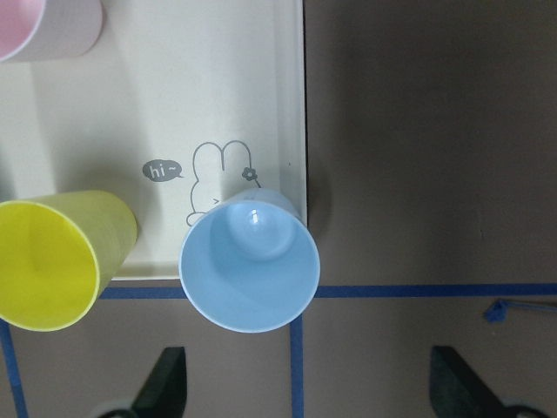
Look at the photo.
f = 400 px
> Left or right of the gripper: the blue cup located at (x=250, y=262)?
Left.
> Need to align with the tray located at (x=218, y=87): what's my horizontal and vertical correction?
0.056 meters to the left, 0.127 meters up.
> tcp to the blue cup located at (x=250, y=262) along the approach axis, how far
0.134 meters.
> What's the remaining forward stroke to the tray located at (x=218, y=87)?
0.129 meters.
